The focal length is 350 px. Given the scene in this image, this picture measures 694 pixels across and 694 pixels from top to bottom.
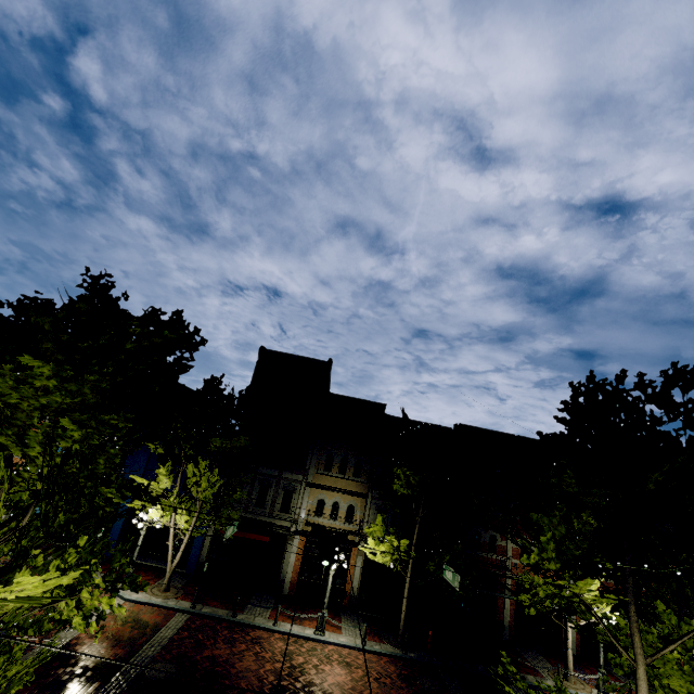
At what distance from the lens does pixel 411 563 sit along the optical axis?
18.4m

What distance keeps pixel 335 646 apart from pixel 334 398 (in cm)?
1324

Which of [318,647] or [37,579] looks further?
[318,647]

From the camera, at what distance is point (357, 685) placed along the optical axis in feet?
44.4

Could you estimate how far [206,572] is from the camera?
2080cm

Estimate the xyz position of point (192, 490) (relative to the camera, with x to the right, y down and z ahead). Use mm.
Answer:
(-8447, 7854, 18969)

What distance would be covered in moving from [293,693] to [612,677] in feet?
58.7

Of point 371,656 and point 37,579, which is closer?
point 37,579

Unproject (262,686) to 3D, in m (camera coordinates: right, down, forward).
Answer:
(-3.00, 12.13, 12.38)

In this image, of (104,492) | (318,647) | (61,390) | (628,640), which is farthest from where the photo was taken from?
(318,647)

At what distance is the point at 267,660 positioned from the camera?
13930mm

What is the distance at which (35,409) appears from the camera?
4562mm

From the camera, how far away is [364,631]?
16547mm

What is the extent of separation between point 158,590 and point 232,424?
875 cm

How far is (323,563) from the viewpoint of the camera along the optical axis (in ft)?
42.3

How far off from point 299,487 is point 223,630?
8.30 m

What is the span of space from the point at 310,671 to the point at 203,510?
9686 mm

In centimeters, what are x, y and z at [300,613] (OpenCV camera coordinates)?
(-244, 1411, 1839)

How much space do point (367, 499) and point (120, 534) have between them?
49.7ft

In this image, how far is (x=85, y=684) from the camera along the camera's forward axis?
10.8 meters

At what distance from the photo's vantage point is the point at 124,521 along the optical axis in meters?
21.2

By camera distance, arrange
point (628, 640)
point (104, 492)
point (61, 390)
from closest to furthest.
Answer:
point (61, 390) < point (104, 492) < point (628, 640)
